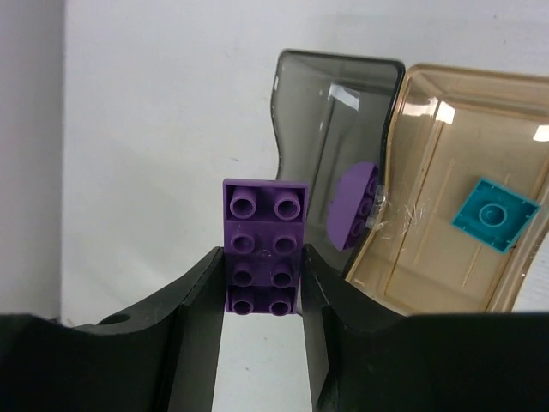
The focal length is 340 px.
In this shot, the vertical image direction of the amber container at pixel (430,275) with respect to the grey container at pixel (309,112) is down.
For the grey container at pixel (309,112) to get to the amber container at pixel (430,275), it must be dragged across the image to the right.
To get the square teal brick at pixel (496,215) to the position of the grey container at pixel (309,112), move it in camera terms 0.094 m left, 0.081 m up and 0.089 m forward.
